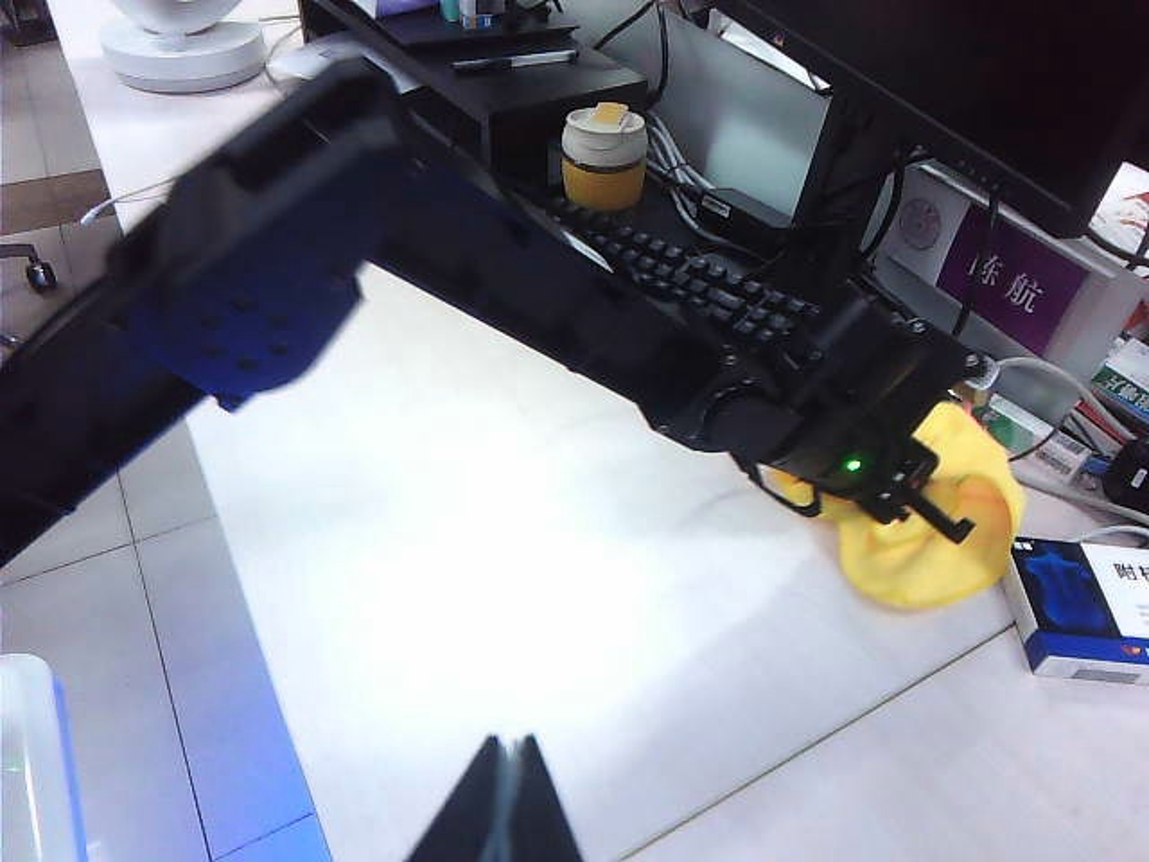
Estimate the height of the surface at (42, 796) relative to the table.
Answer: 26mm
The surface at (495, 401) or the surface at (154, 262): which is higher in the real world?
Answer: The surface at (154, 262)
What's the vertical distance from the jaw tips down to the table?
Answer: 359mm
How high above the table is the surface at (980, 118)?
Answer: 283mm
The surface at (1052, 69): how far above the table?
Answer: 319mm
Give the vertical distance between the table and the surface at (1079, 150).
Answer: 292mm
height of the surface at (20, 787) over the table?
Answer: 26mm
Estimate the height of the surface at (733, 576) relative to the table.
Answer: 0mm
